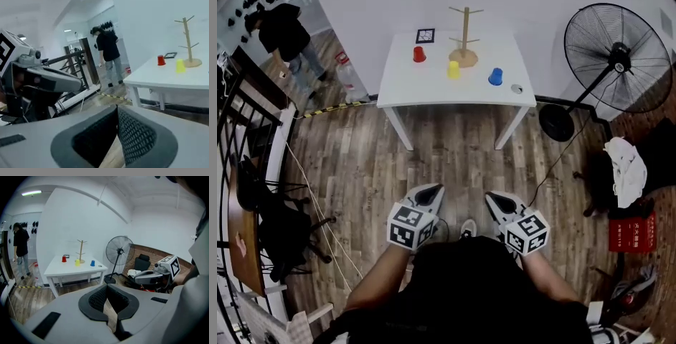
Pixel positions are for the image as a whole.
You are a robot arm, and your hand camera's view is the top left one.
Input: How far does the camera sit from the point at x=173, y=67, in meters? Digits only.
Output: 0.677
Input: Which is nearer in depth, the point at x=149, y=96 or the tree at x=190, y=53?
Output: tree at x=190, y=53
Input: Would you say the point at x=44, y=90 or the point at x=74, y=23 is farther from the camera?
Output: point at x=74, y=23
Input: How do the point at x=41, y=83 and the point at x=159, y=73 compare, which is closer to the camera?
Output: point at x=41, y=83
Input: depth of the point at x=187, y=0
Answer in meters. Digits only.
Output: 0.550
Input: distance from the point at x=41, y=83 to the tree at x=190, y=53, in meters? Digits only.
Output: 0.856
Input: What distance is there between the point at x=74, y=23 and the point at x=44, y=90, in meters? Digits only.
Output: 4.971
